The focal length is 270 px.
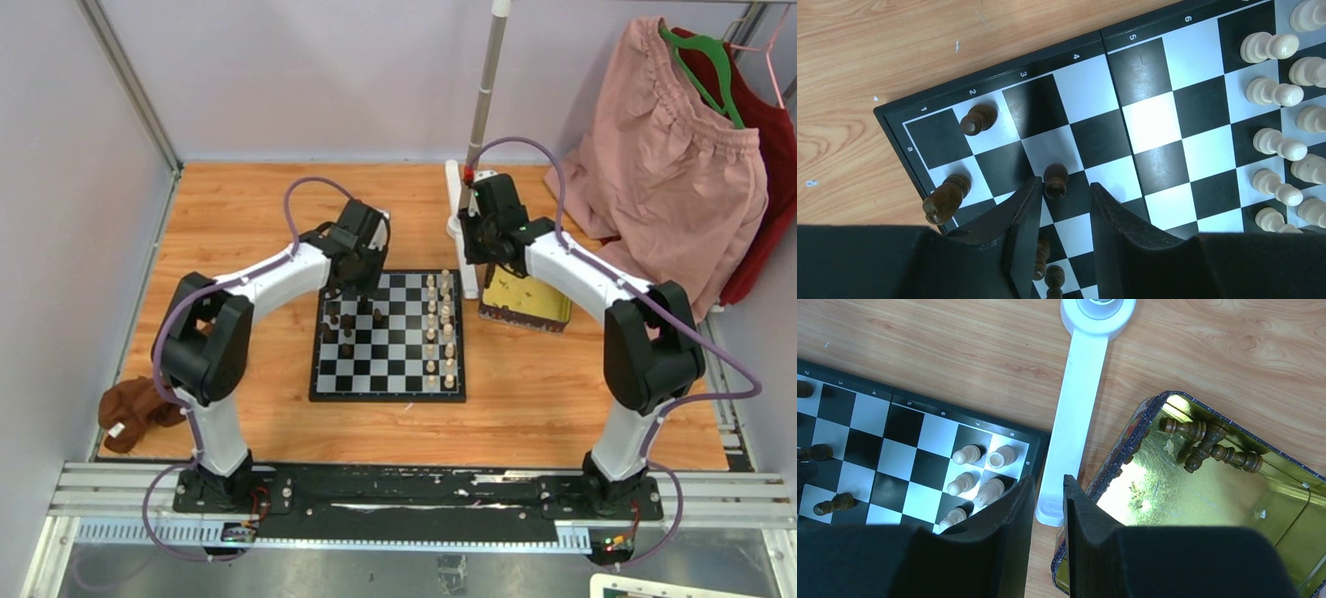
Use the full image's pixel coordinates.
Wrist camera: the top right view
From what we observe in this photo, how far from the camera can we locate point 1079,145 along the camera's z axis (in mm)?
169

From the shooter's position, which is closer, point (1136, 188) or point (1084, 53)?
point (1084, 53)

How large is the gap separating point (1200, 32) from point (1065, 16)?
0.253 ft

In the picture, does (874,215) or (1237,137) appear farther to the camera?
(874,215)

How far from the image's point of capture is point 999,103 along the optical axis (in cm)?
16.0

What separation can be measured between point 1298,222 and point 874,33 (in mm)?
310

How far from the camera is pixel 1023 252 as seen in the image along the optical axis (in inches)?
3.47

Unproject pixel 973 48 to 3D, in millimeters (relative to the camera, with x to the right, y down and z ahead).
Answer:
(-56, -64, 163)

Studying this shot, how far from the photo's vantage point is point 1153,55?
153 millimetres

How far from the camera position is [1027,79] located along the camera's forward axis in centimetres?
15.5

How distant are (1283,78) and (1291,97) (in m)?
0.032

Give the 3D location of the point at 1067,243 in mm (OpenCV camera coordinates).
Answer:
(1, 65, 192)

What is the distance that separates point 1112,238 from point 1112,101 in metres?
0.105

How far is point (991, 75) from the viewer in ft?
0.506

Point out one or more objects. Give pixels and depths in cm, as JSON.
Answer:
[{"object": "board", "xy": [1171, 81], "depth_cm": 15.8}]

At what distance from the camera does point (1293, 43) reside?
0.126 m

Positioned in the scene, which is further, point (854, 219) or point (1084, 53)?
point (854, 219)

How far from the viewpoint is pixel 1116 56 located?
153mm
